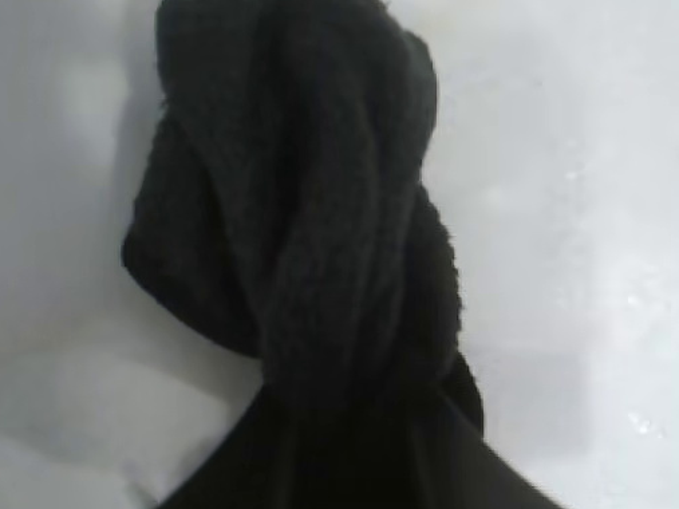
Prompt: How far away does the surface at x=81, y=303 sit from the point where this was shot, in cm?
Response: Around 12.4 centimetres.

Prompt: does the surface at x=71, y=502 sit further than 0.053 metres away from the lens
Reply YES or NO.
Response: YES.

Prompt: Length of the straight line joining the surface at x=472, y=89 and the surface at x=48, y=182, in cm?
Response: Around 7.7 centimetres.

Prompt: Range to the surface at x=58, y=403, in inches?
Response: Around 4.9 inches.

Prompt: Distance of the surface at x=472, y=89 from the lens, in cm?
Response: Around 12.4 centimetres.

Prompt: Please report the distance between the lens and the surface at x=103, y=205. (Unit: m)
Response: Around 0.123 metres.

